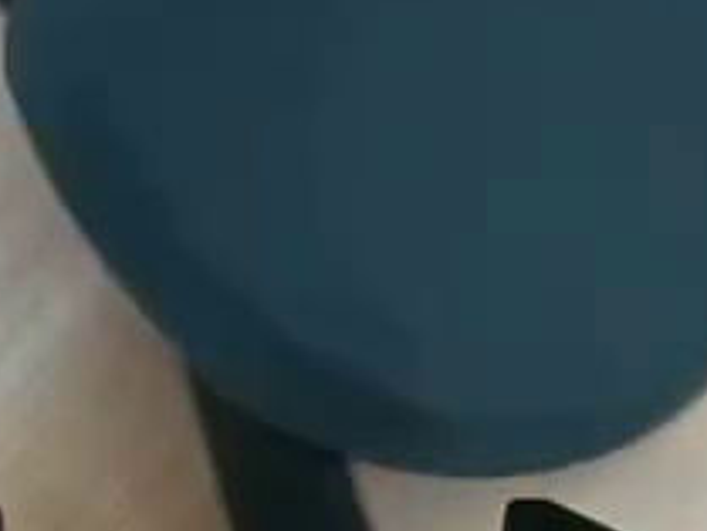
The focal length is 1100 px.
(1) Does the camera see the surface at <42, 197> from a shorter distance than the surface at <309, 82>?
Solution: no
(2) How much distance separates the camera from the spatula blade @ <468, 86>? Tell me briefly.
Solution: Roughly 4.7 inches.
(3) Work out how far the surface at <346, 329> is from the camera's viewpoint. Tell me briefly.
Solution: Looks like 4.5 inches.
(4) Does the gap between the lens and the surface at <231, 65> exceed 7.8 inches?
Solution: no
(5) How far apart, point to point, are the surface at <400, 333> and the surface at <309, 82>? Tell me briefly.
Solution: About 1.1 inches, straight-line.
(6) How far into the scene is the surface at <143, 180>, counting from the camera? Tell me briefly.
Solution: I'd estimate 4.1 inches.
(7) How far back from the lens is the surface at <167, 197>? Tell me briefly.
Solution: 4.1 inches or so.
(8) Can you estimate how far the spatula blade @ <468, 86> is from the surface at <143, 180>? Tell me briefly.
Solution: Straight line: 1.4 inches.
